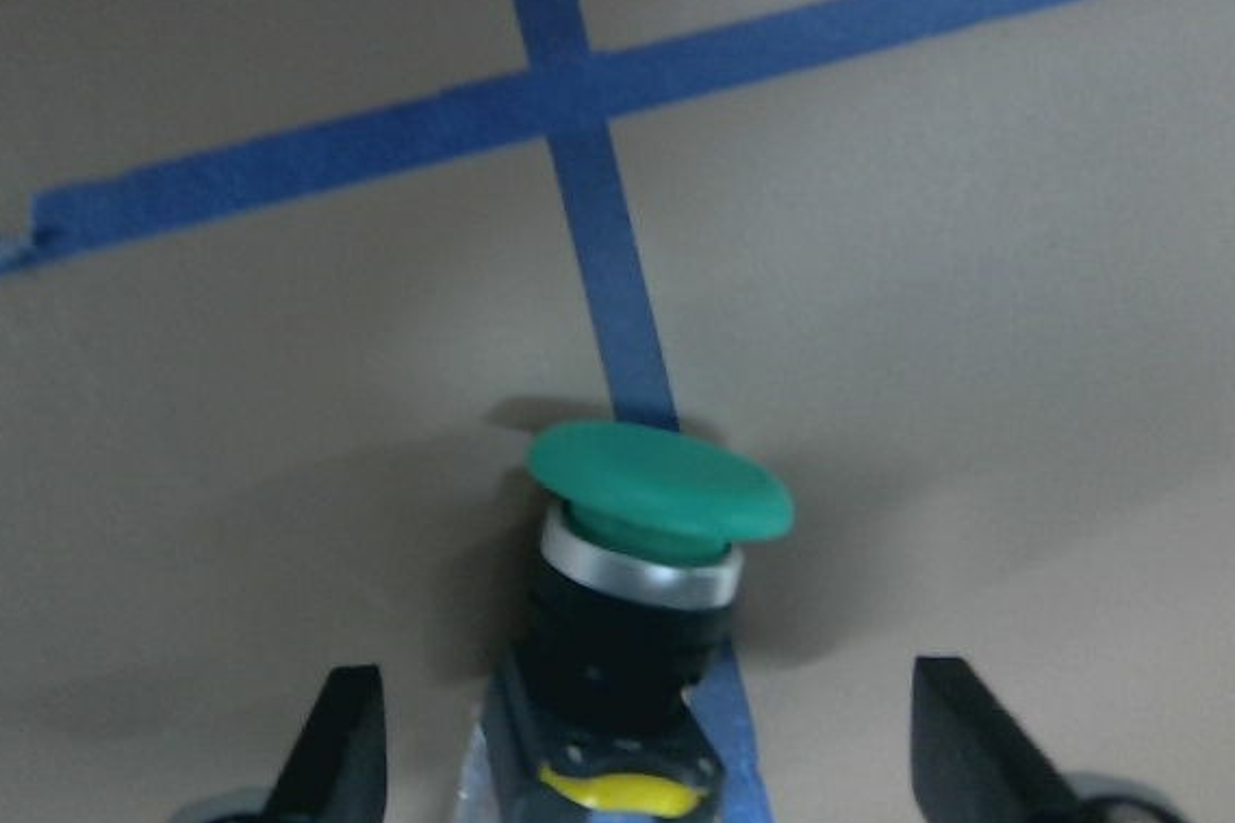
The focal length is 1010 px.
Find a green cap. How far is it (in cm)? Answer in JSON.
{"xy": [660, 496], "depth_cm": 13.8}
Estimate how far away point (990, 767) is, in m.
0.120
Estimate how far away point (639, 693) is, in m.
0.142
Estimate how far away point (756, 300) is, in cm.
16.7
